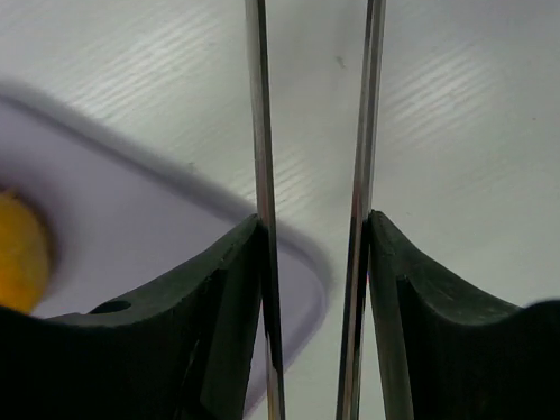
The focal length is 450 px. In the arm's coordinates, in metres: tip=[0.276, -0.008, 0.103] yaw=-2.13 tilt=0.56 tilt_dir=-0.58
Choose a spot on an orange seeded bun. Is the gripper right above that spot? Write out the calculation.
Orange seeded bun: at (9, 240)
Spot straight below the gripper: (320, 154)
Error right in the picture ≈ -0.143 m
Error up in the picture ≈ -0.029 m
Picture right, in the arm's axes = (cos(yaw), sin(yaw)) = (cos(-2.13), sin(-2.13)) = (-0.531, -0.848)
Picture up, in the arm's axes = (-sin(yaw), cos(yaw)) = (0.848, -0.531)
Move = error right × picture right + error up × picture up = -0.143 × (-0.531, -0.848) + (-0.029) × (0.848, -0.531) = (0.051, 0.137) m
Goal = tip + move = (0.276, -0.008) + (0.051, 0.137) = (0.327, 0.129) m
Distance to move = √(0.051² + 0.137²) = 0.146 m
Lined up (within 0.02 m)? 0.146 ≥ 0.02, so no
